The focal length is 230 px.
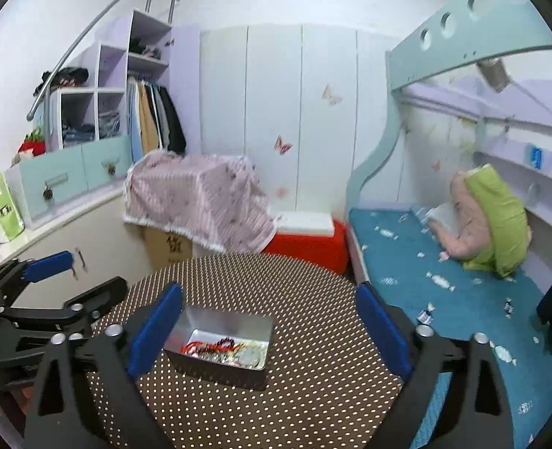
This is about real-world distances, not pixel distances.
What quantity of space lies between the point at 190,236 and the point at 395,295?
0.98 m

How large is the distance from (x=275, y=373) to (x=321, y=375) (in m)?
0.07

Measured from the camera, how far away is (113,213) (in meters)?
0.95

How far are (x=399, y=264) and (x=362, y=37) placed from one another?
5.037 ft

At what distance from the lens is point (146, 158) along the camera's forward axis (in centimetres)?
114.1

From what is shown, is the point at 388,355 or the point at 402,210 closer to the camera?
the point at 388,355

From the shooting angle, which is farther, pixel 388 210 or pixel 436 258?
pixel 388 210

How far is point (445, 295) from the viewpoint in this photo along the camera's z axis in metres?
0.76

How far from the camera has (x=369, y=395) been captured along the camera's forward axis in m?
0.24

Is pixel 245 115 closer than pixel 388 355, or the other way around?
pixel 388 355

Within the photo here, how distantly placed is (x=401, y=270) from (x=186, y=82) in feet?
6.05

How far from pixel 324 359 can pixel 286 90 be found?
5.187ft

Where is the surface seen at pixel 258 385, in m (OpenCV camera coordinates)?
(-0.022, 0.217, 0.251)

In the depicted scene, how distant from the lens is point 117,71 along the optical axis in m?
0.90

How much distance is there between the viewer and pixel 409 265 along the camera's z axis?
99.0 centimetres

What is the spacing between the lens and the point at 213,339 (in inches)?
13.37

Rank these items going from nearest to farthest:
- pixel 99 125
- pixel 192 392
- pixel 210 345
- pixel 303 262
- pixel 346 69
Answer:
1. pixel 192 392
2. pixel 210 345
3. pixel 303 262
4. pixel 99 125
5. pixel 346 69

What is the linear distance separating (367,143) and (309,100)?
510mm

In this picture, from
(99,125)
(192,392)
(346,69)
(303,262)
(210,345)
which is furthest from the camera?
(346,69)

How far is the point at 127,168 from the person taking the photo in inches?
42.83

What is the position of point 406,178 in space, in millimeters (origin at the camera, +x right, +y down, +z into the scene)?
(1000, -343, 1506)

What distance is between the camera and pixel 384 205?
5.317 feet

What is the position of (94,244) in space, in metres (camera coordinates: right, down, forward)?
(-0.853, 0.100, 0.820)
